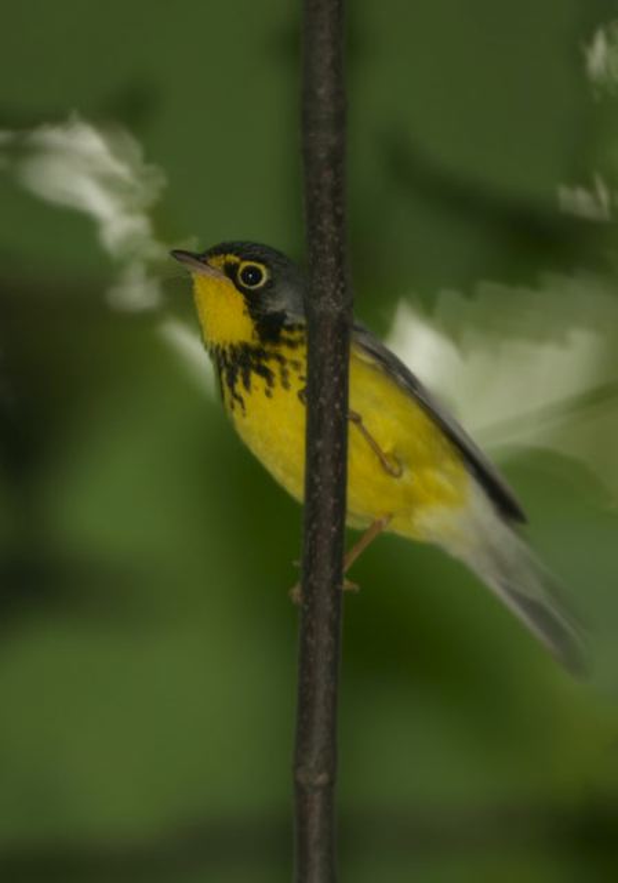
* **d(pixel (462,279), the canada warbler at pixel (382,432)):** 13.3 centimetres
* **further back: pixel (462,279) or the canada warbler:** pixel (462,279)
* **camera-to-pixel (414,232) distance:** 62.3 centimetres
